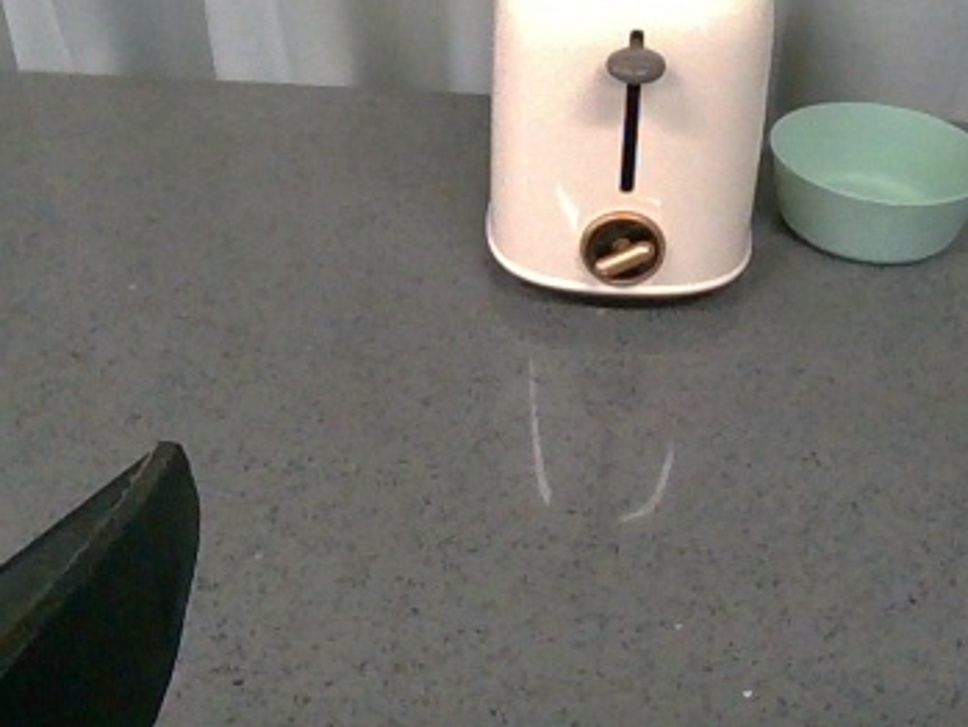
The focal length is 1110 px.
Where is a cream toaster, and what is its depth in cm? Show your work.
Pixel: (631, 59)
Endpoints: (495, 81), (766, 92)
Apparent size = √((766 − 495)² + (92 − 81)²) = 271 px
True size ≈ 12.3 cm
Distance from the camera = focal length × true size ÷ apparent size = 1110 × 12.3 ÷ 271 = 50.4 cm
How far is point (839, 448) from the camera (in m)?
0.472
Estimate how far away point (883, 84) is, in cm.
75.2
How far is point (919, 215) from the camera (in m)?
0.567
